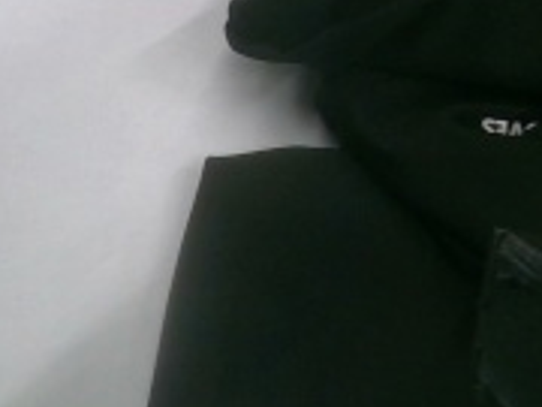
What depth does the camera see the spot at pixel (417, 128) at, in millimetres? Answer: 188
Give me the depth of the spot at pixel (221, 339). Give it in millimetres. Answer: 151
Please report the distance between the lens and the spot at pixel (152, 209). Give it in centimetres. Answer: 16.8
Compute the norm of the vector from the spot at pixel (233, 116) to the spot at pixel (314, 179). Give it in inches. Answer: 1.2
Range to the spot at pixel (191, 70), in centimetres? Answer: 19.8
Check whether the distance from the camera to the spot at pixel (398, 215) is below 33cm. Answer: Yes
